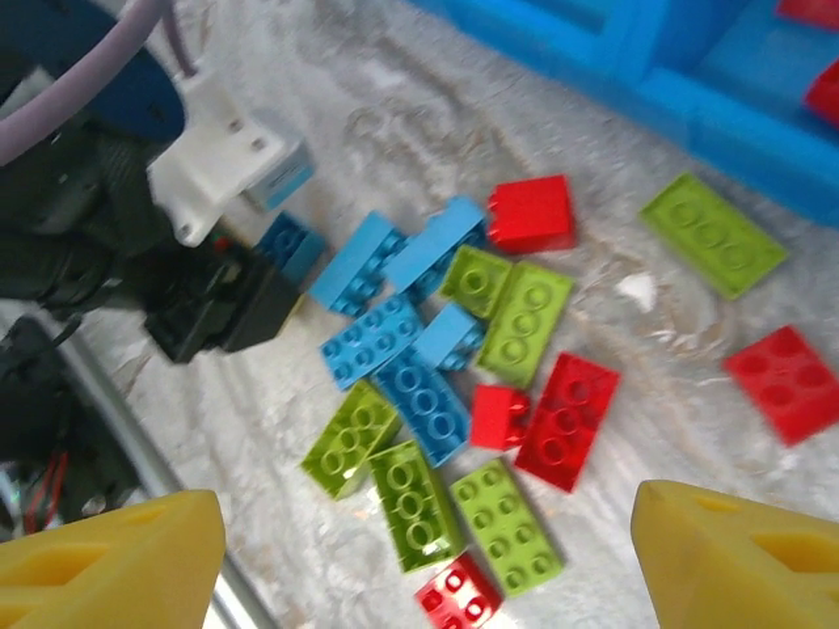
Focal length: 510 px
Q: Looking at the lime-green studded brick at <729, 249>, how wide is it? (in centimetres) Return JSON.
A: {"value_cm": 3.4}
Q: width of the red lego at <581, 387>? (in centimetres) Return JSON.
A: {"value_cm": 3.0}
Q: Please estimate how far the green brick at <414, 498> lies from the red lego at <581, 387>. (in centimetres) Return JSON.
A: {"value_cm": 10.9}
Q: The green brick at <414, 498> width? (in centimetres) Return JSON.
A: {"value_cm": 3.5}
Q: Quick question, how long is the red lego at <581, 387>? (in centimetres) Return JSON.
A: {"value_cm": 6.3}
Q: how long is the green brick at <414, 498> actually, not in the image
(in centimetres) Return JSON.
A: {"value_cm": 6.4}
